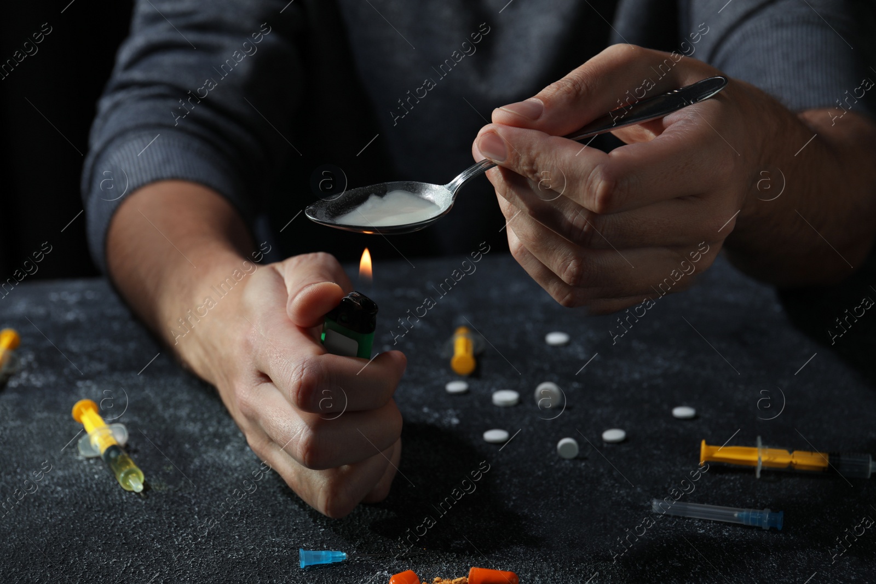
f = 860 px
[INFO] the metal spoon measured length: 18.4cm.
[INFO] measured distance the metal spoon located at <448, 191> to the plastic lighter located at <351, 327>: 7.2cm.
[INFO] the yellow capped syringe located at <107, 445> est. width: 2.3cm.
